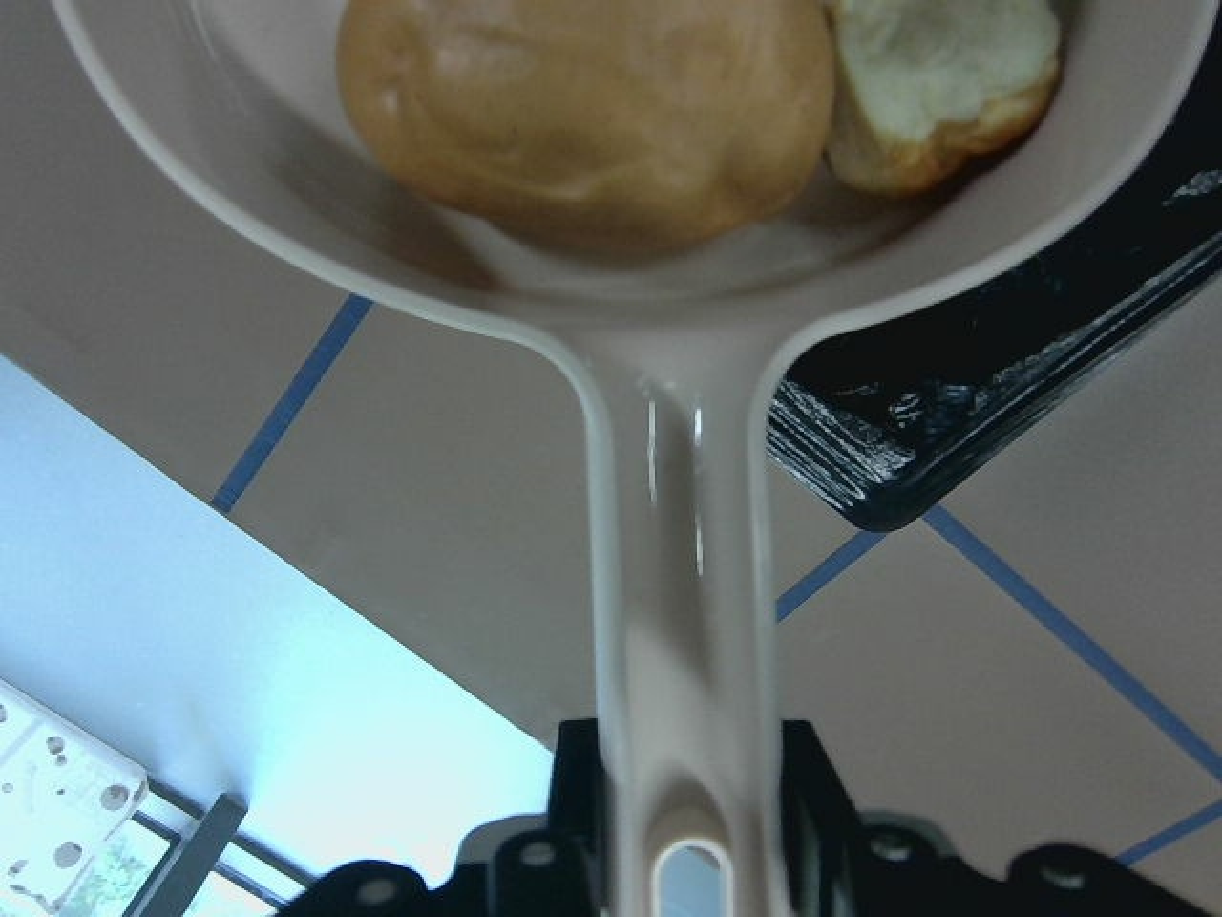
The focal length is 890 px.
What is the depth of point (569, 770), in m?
0.138
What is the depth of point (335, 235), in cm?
17.9
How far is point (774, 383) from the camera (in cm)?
15.4
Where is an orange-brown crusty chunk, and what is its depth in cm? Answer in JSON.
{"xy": [613, 125], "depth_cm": 16.8}
